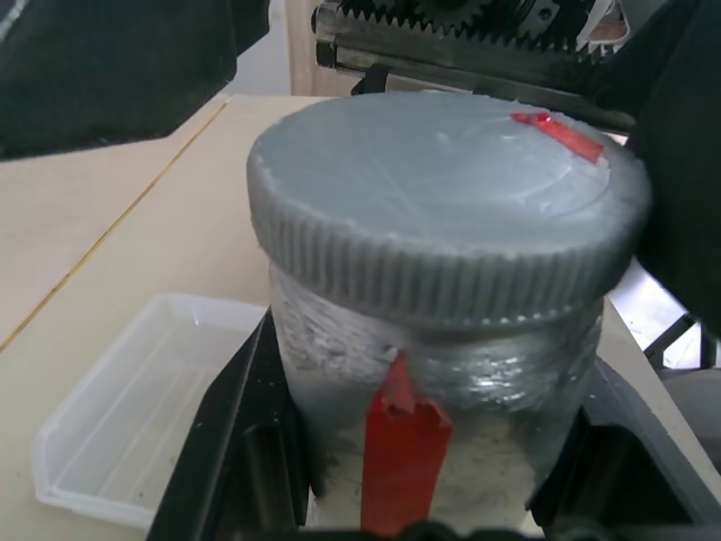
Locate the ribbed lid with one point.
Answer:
[446,221]

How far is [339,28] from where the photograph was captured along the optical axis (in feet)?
0.318

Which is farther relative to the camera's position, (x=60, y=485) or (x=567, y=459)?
(x=60, y=485)

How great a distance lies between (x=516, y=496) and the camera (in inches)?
2.50

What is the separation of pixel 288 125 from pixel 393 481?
5.1cm

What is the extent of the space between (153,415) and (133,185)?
0.290m

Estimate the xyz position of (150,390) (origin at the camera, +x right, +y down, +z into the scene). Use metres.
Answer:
(-0.109, 0.062, 0.228)

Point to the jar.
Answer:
(434, 422)

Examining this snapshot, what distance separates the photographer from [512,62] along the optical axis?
0.088 metres

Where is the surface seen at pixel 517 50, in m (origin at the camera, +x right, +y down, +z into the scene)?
(0.031, -0.043, 0.086)

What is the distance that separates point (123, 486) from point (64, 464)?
0.031 meters

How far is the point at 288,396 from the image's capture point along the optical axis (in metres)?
0.064

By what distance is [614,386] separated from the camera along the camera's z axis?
0.067 metres

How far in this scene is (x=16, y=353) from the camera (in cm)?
25.6

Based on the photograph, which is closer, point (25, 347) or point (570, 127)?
point (570, 127)

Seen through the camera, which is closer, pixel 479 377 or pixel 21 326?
pixel 479 377

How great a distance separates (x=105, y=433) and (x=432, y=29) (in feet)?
0.726

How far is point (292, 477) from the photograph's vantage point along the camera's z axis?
0.064m

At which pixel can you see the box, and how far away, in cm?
[135, 417], 21.7 cm

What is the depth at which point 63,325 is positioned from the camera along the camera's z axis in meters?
0.276
